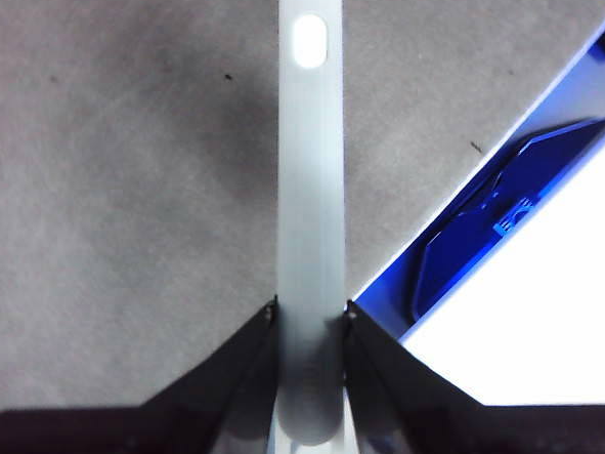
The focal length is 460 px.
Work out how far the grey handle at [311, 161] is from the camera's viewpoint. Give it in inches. 5 inches
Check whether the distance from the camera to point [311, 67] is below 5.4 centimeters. No
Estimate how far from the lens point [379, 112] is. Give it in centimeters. 28 centimeters
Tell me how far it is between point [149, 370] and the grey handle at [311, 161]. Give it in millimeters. 237 millimeters
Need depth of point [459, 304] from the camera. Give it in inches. 11 inches
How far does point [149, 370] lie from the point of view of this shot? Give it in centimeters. 30 centimeters
